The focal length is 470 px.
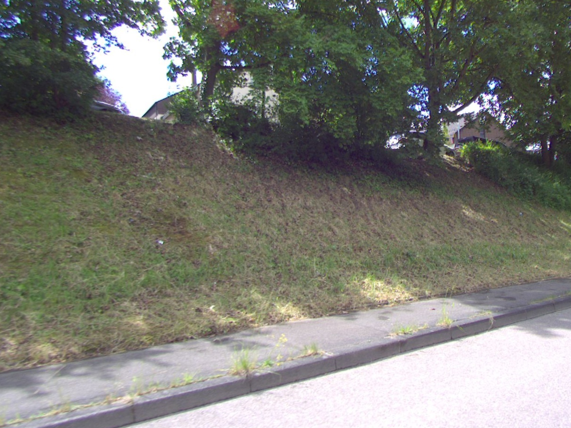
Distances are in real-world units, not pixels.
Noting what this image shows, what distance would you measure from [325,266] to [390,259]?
69.5 inches

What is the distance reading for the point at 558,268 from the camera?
11512 mm

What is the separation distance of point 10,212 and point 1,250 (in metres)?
1.07

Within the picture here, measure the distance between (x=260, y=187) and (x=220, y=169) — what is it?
1.04 meters

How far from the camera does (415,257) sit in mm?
9956

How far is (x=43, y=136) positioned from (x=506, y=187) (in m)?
16.8

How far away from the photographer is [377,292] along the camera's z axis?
304 inches

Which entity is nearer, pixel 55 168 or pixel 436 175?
pixel 55 168

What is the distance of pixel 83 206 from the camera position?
27.1 feet

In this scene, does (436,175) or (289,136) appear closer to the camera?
(289,136)

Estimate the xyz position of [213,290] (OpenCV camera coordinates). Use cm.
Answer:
(-102, 106, 682)

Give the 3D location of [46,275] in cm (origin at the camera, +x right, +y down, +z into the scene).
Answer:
(-306, 76, 628)

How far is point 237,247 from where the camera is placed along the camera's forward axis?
823 cm

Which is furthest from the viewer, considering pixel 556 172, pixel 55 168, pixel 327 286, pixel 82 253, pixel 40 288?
pixel 556 172

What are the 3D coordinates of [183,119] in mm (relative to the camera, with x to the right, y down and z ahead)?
(-2807, -2545, 13379)

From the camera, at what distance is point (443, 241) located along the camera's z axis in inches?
460

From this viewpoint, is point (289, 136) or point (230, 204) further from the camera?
point (289, 136)

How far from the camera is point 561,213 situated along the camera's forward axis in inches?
734

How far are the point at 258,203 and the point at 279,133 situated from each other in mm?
3557

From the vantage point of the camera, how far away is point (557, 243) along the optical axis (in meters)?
14.3

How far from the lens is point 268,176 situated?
480 inches

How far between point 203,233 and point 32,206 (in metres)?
2.66

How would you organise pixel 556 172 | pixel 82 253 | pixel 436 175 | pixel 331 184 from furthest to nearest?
pixel 556 172
pixel 436 175
pixel 331 184
pixel 82 253
